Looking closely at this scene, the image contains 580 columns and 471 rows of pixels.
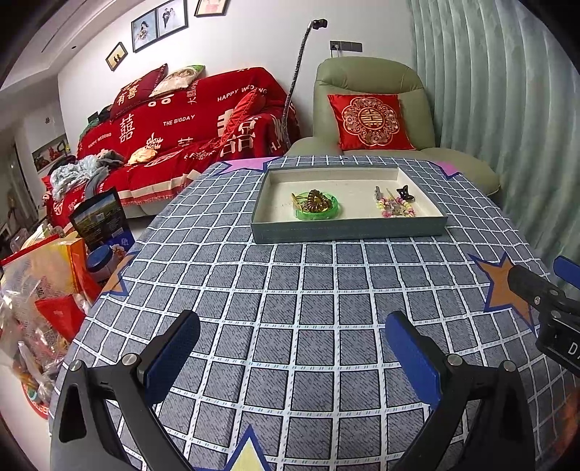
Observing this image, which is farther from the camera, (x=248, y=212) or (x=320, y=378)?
(x=248, y=212)

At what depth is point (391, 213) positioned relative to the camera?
0.340 metres

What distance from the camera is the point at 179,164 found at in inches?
41.82

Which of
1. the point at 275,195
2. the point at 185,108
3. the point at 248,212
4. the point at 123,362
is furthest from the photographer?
the point at 185,108

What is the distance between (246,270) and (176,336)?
0.635ft

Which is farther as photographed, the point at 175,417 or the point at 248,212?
the point at 248,212

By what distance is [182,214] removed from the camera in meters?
0.409

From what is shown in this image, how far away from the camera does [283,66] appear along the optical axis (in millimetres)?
1323

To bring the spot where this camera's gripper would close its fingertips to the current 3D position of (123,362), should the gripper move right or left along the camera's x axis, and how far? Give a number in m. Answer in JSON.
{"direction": "left", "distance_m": 0.063}

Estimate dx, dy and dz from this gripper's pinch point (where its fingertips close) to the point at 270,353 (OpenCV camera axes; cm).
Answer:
(-2.0, 6.2, 6.0)

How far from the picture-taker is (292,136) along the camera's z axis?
142.3 cm

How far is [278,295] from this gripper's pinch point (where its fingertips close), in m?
0.114

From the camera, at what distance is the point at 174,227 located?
0.374 m

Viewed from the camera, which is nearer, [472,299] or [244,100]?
[472,299]

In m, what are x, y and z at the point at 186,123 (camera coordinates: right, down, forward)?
(-0.831, -0.976, 1.410)

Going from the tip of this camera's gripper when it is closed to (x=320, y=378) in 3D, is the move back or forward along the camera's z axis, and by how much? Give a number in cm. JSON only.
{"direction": "forward", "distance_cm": 3.7}

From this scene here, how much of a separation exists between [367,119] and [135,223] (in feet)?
5.685

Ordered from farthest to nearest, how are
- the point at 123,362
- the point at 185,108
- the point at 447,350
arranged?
the point at 185,108
the point at 447,350
the point at 123,362

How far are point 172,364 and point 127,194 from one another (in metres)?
1.559

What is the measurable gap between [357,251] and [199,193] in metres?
0.378

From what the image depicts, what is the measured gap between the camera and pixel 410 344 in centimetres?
7.8

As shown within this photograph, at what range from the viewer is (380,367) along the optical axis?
167 mm

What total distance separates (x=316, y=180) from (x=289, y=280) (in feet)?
0.912

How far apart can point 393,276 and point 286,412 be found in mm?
190

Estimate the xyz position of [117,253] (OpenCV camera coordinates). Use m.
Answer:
(-0.512, 0.017, 0.509)

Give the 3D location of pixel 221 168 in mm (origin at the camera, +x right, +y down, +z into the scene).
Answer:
(-208, -234, 603)

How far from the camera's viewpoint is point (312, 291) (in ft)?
0.796
